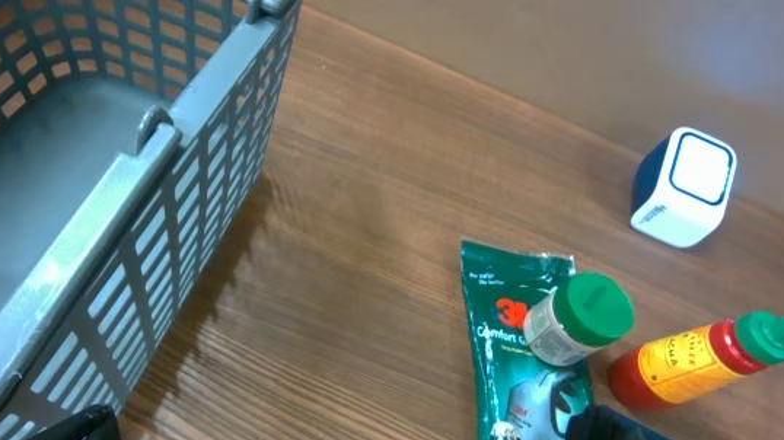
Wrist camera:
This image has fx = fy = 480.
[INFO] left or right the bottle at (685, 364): right
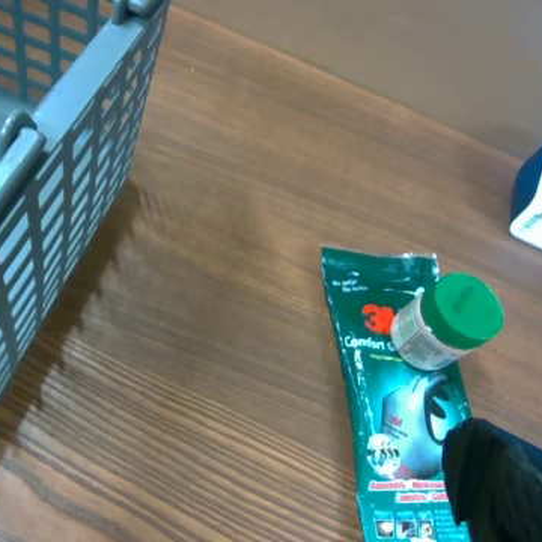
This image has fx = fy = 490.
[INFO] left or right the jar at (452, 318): right
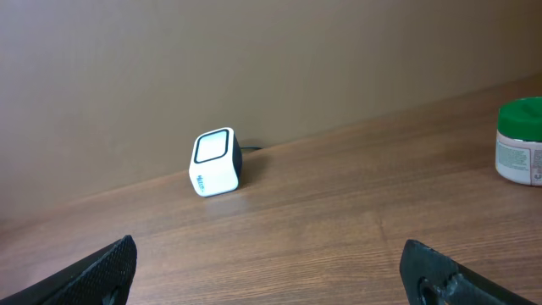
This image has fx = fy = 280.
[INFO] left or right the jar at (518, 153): right
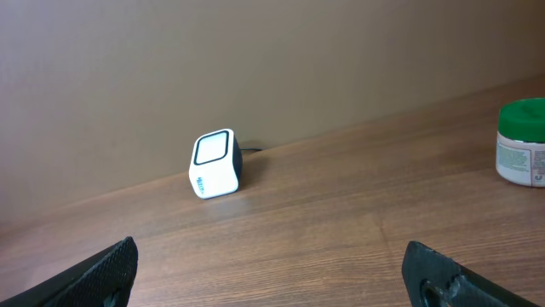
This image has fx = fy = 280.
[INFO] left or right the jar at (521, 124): right
